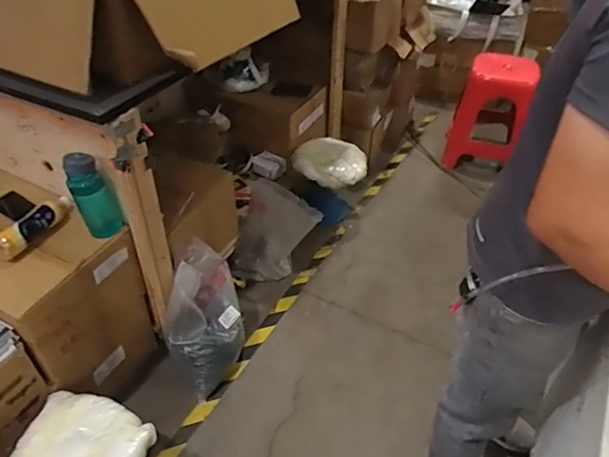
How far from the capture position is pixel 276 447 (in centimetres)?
143.0

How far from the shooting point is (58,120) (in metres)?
1.187

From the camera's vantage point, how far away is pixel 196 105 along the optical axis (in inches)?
86.78

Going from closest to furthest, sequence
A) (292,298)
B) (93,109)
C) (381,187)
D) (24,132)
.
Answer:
(93,109), (24,132), (292,298), (381,187)

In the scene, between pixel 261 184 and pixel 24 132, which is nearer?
pixel 24 132

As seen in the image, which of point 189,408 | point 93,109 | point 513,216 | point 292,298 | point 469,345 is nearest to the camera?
point 513,216

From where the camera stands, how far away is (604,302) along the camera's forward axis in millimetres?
801

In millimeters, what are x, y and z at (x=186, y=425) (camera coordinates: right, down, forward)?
(-355, 592, 1506)

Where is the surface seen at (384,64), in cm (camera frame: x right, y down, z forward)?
(36.3, -74.7, 227.1)

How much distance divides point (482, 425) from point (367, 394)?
0.522 metres

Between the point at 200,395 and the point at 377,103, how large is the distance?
5.600ft

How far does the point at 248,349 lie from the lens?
5.653 ft

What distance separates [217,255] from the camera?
1579mm

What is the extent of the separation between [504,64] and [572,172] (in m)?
2.160

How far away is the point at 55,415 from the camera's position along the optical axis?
1174mm

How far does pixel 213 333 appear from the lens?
154.1 cm

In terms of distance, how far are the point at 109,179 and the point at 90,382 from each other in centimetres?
59.3

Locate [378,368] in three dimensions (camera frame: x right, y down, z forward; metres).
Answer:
(0.228, 0.433, 1.547)

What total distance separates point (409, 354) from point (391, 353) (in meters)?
0.056

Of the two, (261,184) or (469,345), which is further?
(261,184)

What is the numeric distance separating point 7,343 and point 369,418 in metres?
0.969

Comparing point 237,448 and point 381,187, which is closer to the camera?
point 237,448

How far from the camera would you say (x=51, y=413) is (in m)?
1.175
